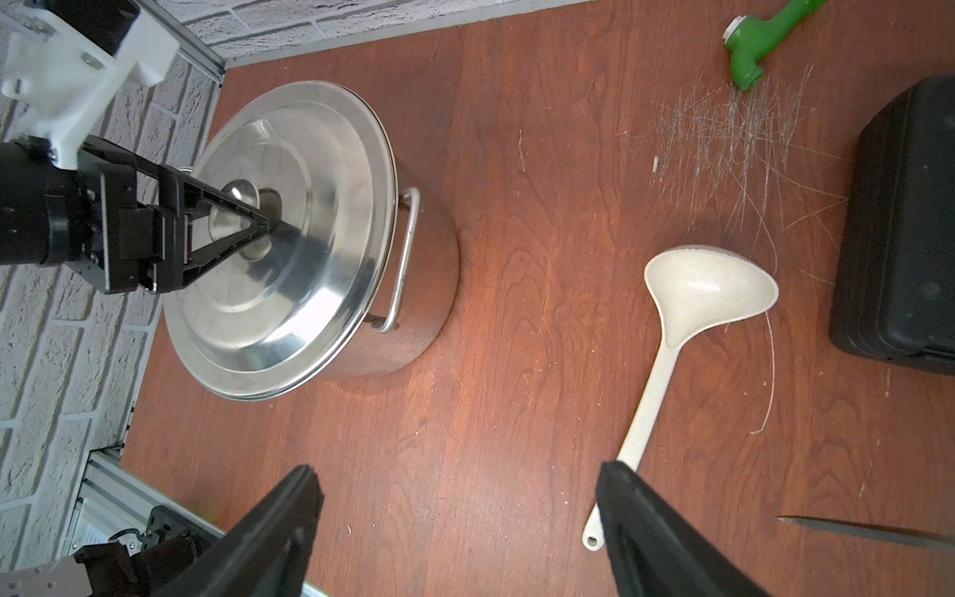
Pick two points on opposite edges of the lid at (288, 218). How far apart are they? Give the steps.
Physical size ~ 25.8 cm
Edges: (247, 399), (321, 81)
Size in the image = sqrt((321 - 247)**2 + (399 - 81)**2) = 326 px
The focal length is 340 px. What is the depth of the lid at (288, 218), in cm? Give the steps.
Depth = focal length * physical size / size in the image = 340 * 25.8 / 326 = 26.9 cm
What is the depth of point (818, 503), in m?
0.26
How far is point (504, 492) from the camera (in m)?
0.34
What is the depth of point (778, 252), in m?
0.30
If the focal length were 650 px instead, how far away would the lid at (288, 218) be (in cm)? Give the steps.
Depth = focal length * physical size / size in the image = 650 * 25.8 / 326 = 51.4 cm
